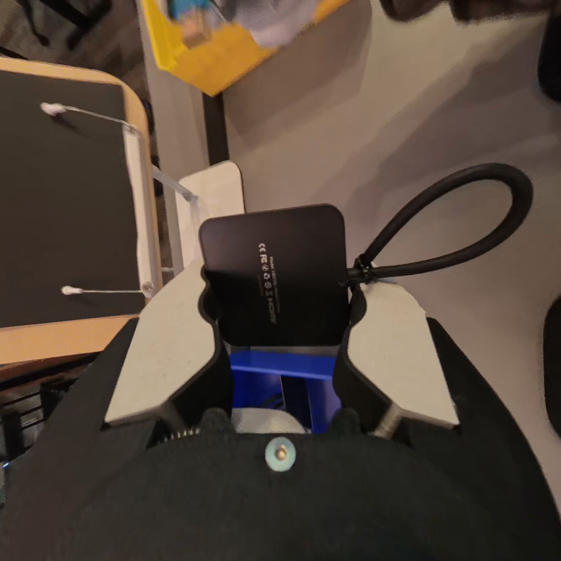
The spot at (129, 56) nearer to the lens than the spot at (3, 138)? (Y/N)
N

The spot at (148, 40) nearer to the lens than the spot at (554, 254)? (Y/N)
N

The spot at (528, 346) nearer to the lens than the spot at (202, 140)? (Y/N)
Y

